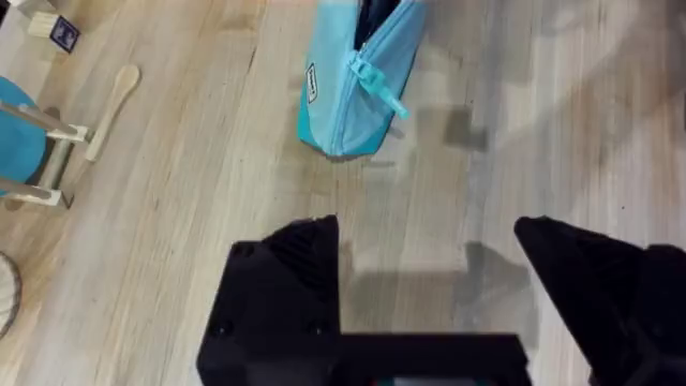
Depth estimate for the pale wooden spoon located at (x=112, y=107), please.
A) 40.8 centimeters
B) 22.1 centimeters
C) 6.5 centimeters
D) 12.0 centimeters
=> A
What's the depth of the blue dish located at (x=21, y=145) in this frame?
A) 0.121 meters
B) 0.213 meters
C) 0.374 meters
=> C
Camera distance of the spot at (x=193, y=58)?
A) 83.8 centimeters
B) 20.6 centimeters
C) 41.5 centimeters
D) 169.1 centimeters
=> C
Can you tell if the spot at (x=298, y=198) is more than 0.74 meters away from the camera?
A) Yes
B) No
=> B
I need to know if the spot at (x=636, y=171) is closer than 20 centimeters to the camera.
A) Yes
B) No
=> B
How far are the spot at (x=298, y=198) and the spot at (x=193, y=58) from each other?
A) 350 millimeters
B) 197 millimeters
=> B
